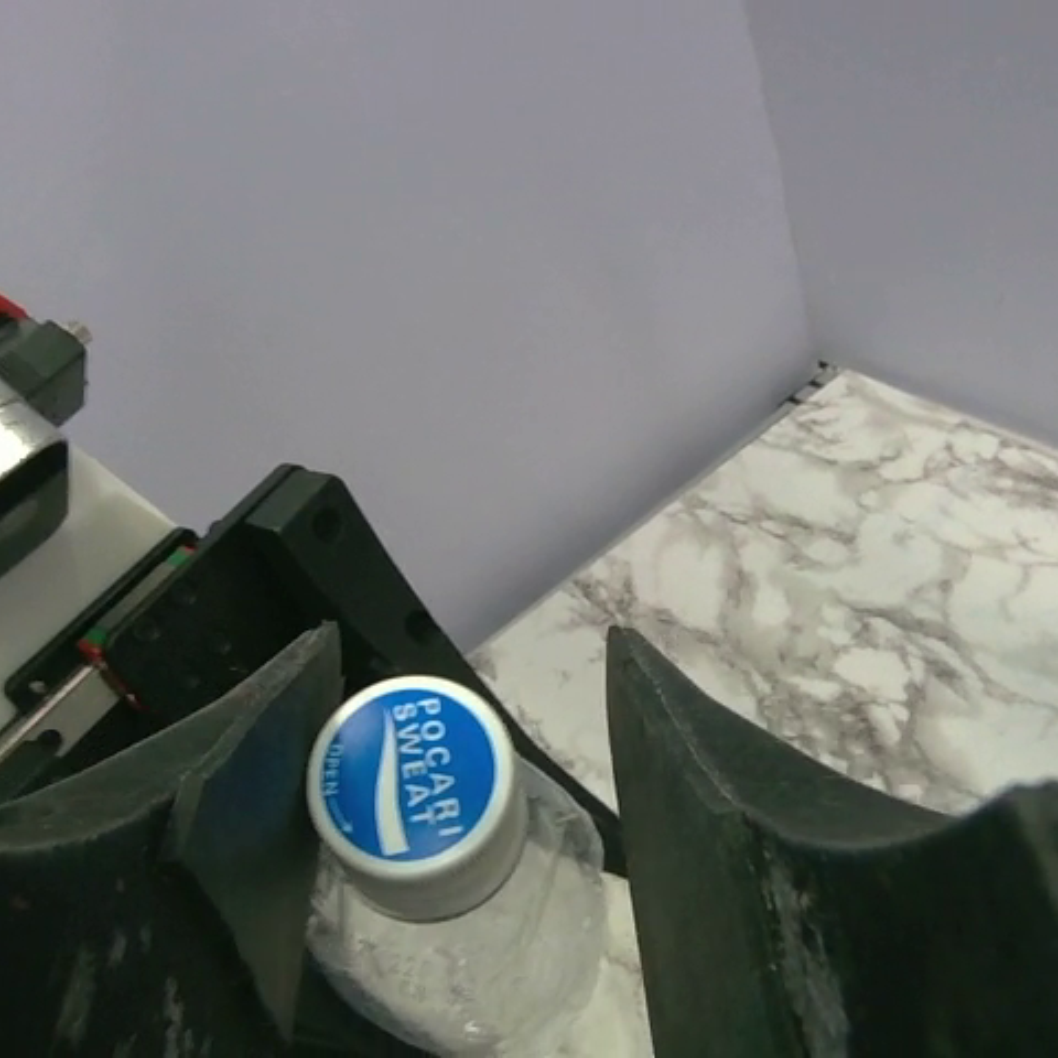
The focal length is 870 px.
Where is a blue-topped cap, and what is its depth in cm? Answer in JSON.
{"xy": [417, 805], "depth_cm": 11.5}
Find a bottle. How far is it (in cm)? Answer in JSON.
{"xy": [455, 926], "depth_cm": 13.4}
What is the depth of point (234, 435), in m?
0.64
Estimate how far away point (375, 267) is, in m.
0.63
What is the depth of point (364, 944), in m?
0.15
